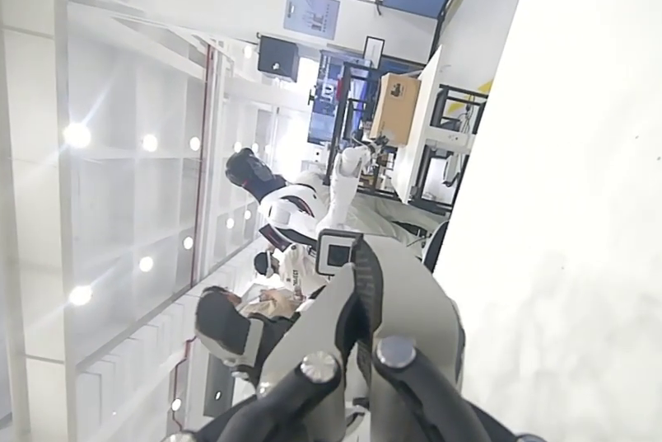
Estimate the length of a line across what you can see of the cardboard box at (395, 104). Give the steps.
Real size ≈ 26.3 cm
Endpoints: (388, 139), (402, 75)
Size in the image = sqrt((402 - 388)^2 + (139 - 75)^2) = 66 px
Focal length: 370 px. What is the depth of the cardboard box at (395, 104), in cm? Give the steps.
Depth = focal length * real size / size in the image = 370 * 26.3 / 66 = 147.4 cm
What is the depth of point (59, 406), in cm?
324.7
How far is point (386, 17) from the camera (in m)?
4.380
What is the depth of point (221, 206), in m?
5.294
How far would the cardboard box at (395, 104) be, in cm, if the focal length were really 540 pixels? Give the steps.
Depth = focal length * real size / size in the image = 540 * 26.3 / 66 = 215.2 cm
